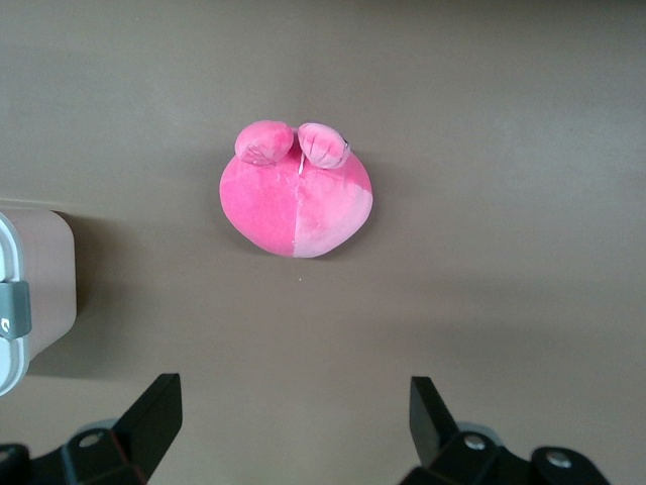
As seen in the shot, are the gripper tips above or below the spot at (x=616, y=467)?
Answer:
In the shot, the gripper tips are above the spot at (x=616, y=467).
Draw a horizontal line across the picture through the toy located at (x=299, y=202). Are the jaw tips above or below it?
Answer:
The jaw tips appear below the toy located at (x=299, y=202) in the picture.
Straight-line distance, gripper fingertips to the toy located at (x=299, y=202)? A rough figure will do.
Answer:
The fingertips are 0.27 m from the toy located at (x=299, y=202).
